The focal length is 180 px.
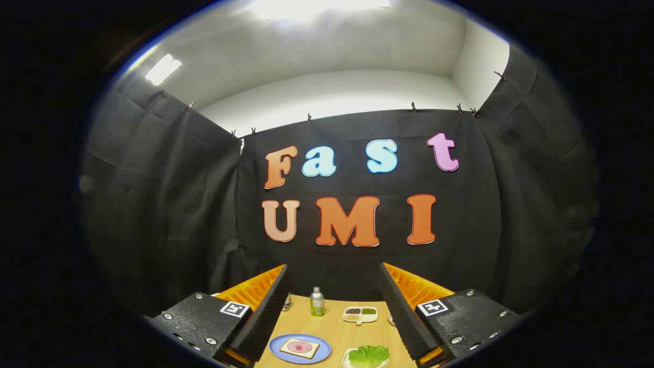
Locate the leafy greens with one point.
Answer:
(369, 356)

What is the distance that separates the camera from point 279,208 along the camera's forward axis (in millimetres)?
1177

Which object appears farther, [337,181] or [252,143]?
[252,143]

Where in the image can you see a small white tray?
(346, 362)

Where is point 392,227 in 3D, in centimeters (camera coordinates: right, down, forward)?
(36.2, 27.5, 89.2)

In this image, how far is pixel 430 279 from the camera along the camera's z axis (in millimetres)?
728

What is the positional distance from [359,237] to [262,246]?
72.0cm

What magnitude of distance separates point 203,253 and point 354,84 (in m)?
2.537

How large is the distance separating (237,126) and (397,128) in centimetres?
210.2

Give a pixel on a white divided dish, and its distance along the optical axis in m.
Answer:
(360, 314), 0.584 m

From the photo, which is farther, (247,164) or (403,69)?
(403,69)

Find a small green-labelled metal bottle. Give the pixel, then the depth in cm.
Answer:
[316, 301], 60.7 cm

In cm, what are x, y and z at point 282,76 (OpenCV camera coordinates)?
(-70.2, -188.0, 212.3)

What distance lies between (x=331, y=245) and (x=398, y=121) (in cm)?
102.0

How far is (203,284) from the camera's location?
81.0 centimetres

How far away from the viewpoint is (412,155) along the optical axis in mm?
967

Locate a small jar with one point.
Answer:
(287, 301)

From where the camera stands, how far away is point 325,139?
118.7 centimetres

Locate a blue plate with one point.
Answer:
(279, 352)

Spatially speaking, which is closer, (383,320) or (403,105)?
(383,320)

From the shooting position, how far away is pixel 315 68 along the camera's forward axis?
1.996 m

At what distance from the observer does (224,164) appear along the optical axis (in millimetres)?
1284

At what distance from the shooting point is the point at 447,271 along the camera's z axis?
708 millimetres
